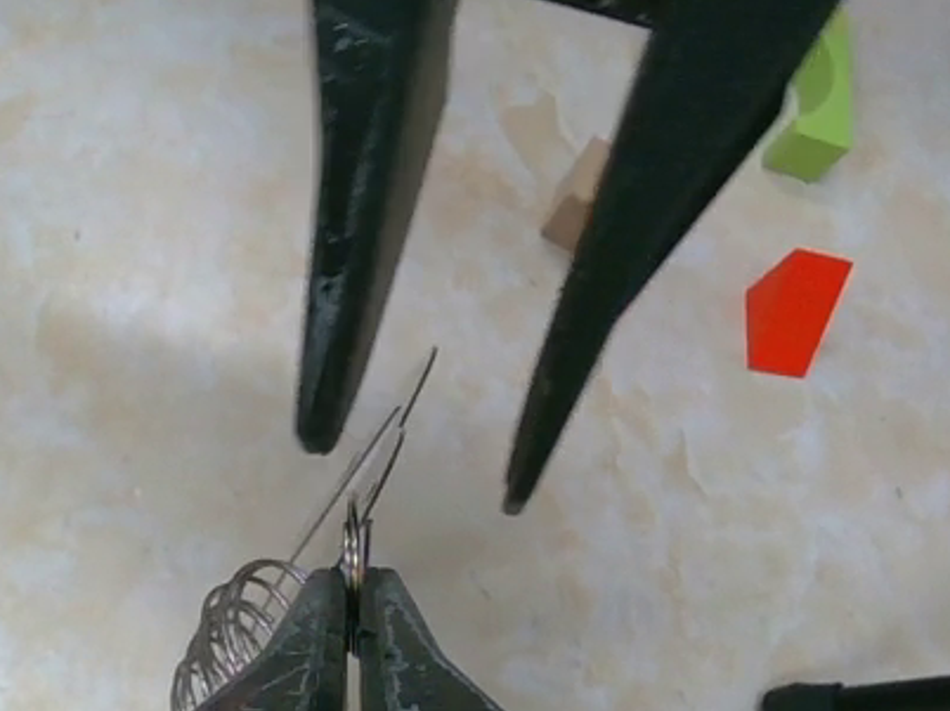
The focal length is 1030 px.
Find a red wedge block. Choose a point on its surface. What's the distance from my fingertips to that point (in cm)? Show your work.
Where the fingertips would meet: pixel (358, 599), depth ≈ 14.9 cm
Red wedge block: pixel (792, 298), depth ≈ 38.6 cm
Ahead = object depth − fingertip depth = 38.6 − 14.9 = 23.7 cm
Right of the fingertips ≈ 15.8 cm
Down from the fingertips ≈ -8.1 cm
Total distance = √(ahead² + right² + down²) = √(23.7² + 15.8² + (-8.1)²) = 29.6 cm
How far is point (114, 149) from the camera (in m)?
0.367
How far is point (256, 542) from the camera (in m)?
0.333
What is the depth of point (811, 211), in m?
0.433
